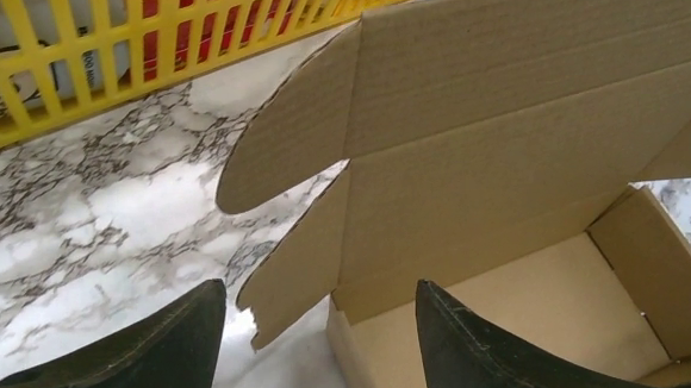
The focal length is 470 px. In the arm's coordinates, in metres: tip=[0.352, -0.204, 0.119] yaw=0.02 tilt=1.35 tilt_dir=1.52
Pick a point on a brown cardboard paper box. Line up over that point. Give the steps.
Brown cardboard paper box: at (496, 114)
Going straight down, the gripper lands at: (287, 328)
Error right in the picture ≈ 0.039 m
Error up in the picture ≈ 0.043 m
Picture right, in the arm's axes = (cos(yaw), sin(yaw)) = (cos(0.02), sin(0.02)) = (1.000, 0.020)
Picture up, in the arm's axes = (-sin(yaw), cos(yaw)) = (-0.020, 1.000)
Move = error right * picture right + error up * picture up = 0.039 * (1.000, 0.020) + 0.043 * (-0.020, 1.000) = (0.038, 0.044) m
Target = tip + move = (0.352, -0.204) + (0.038, 0.044) = (0.390, -0.160) m
Distance to move = sqrt(0.038^2 + 0.044^2) = 0.058 m
Lined up to begin with (within 0.02 m)? 0.058 >= 0.02, so no
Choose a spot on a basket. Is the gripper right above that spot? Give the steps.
Basket: at (54, 49)
Going straight down, the gripper lands at: (287, 328)
Error right in the picture ≈ -0.106 m
Error up in the picture ≈ 0.100 m
Picture right, in the arm's axes = (cos(yaw), sin(yaw)) = (cos(0.02), sin(0.02)) = (1.000, 0.020)
Picture up, in the arm's axes = (-sin(yaw), cos(yaw)) = (-0.020, 1.000)
Move = error right * picture right + error up * picture up = -0.106 * (1.000, 0.020) + 0.100 * (-0.020, 1.000) = (-0.108, 0.098) m
Target = tip + move = (0.352, -0.204) + (-0.108, 0.098) = (0.244, -0.106) m
Distance to move = sqrt((-0.108)^2 + 0.098^2) = 0.146 m
Lined up (within 0.02 m)? 0.146 >= 0.02, so no
